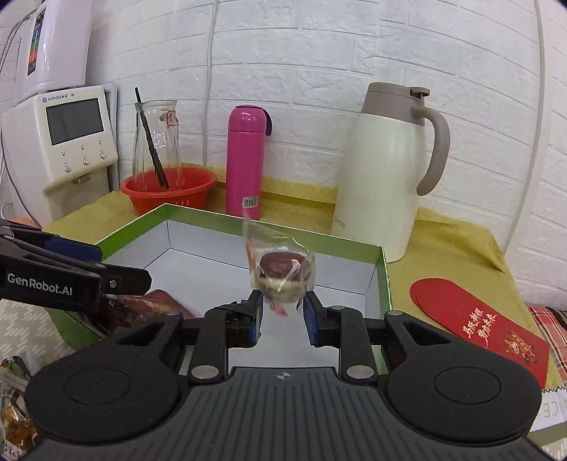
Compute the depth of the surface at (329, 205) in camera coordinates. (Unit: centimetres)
Around 48.8 centimetres.
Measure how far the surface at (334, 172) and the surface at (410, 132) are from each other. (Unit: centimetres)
approx 18.4 centimetres
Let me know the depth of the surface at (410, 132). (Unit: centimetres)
I'd say 30.9 centimetres.
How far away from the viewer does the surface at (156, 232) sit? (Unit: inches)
It's roughly 12.6 inches from the lens.
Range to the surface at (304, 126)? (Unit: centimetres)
Its depth is about 45.6 centimetres.
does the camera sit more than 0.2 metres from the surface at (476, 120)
Yes
